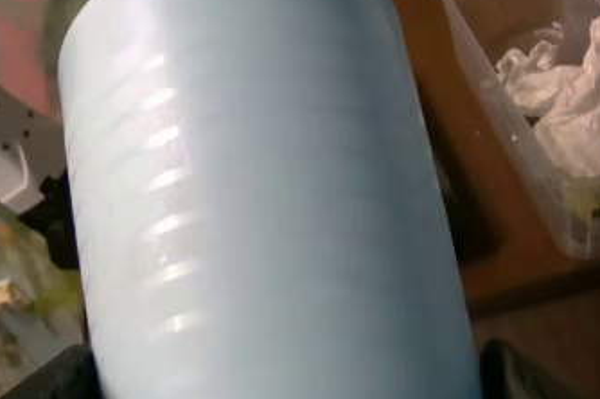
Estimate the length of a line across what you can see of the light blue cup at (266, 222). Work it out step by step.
Real size: about 5.9 cm
Opposite edges: (80, 251), (439, 197)
Size in the image = sqrt((439 - 80)^2 + (251 - 197)^2) = 363 px
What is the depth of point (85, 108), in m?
0.097
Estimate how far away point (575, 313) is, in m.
0.402
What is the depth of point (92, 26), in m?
0.099
